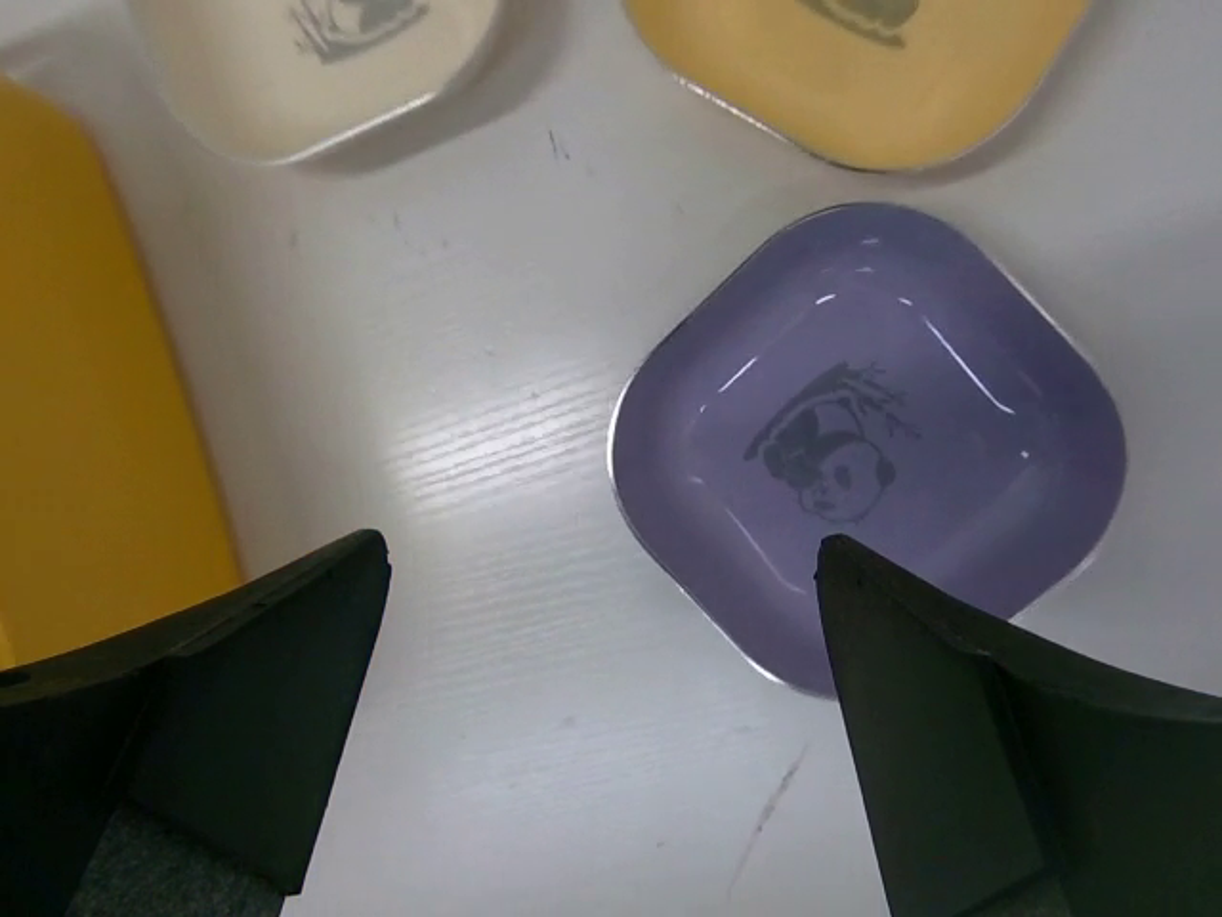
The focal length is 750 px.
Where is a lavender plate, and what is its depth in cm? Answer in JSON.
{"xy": [867, 386], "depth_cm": 27.0}
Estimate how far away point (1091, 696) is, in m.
0.069
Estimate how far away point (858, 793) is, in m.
0.286
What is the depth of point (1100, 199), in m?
0.252
